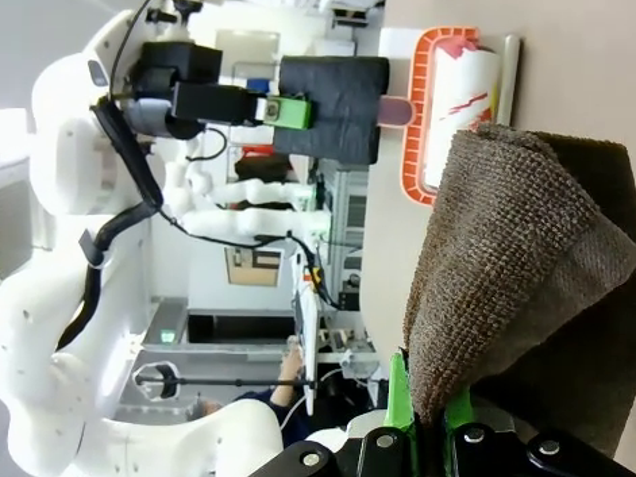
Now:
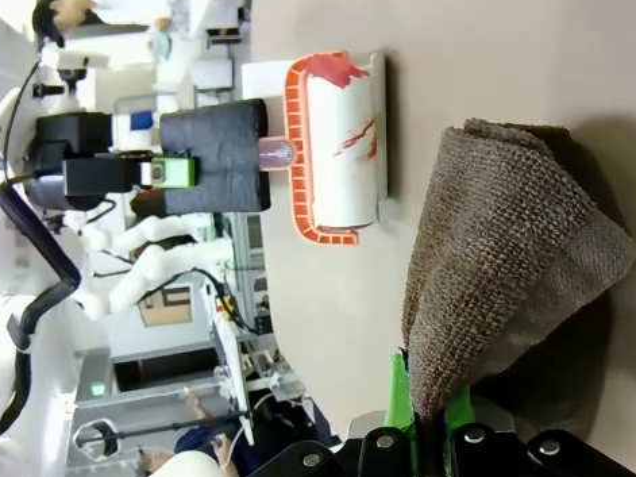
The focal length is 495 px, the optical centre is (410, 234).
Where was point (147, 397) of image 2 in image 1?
[216, 352]
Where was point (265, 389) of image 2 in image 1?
[335, 364]
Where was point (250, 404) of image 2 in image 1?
[317, 375]
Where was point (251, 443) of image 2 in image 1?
[310, 414]
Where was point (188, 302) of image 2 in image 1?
[276, 267]
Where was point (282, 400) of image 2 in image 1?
[349, 378]
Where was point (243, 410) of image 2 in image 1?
[310, 379]
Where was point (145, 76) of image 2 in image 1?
[266, 44]
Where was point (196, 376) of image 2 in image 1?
[269, 341]
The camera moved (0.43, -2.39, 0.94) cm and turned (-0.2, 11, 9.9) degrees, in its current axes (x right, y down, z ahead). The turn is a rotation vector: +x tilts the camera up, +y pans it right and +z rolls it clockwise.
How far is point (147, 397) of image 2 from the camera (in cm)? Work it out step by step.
Same point in image 1: (216, 352)
Lens distortion: too large to triangulate
Depth: about 469.1 cm
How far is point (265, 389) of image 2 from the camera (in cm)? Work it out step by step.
Same point in image 1: (335, 364)
Lens distortion: too large to triangulate
Depth: about 228.4 cm
